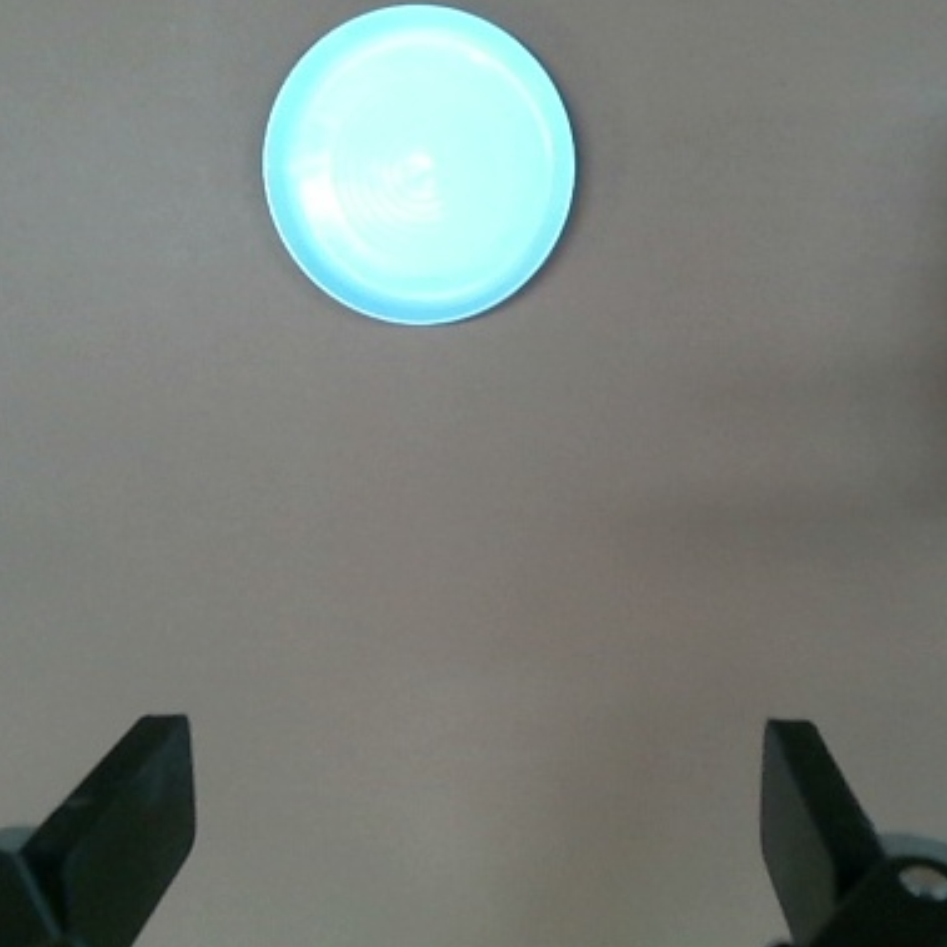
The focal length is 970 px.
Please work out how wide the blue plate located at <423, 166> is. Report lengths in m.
0.185
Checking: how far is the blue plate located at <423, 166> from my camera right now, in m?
0.583
